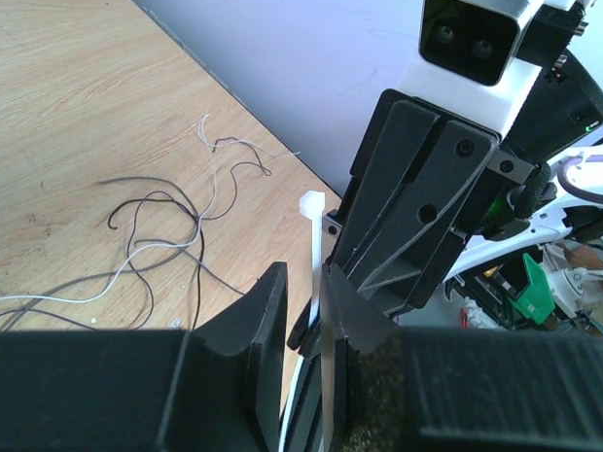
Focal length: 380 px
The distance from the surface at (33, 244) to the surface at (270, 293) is 14.7 in.
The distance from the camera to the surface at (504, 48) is 5.9 in.
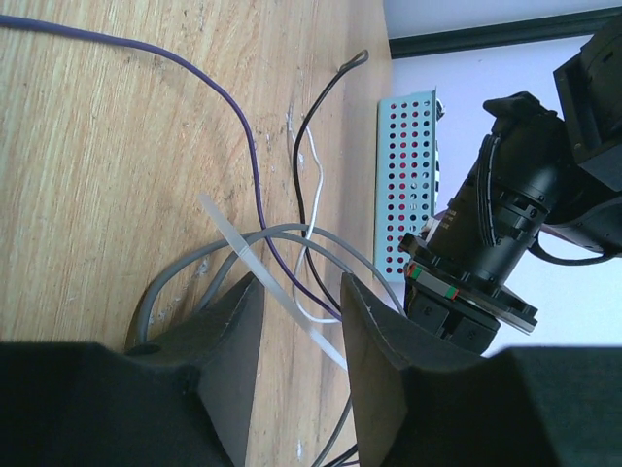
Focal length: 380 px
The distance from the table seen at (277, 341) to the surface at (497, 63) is 29.9 in.
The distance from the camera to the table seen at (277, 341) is 8.1 in.
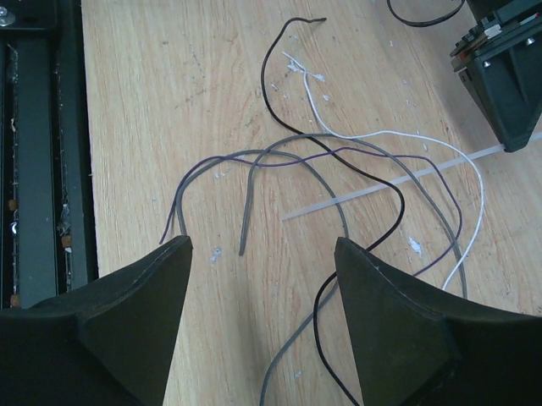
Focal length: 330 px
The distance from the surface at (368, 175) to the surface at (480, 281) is 5.4 in.
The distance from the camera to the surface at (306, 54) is 13.1 in.
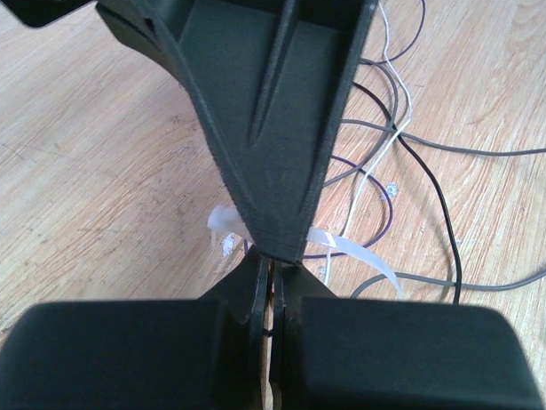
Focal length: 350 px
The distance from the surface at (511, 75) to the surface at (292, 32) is 11.2 in.
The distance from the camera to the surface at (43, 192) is 10.4 in.
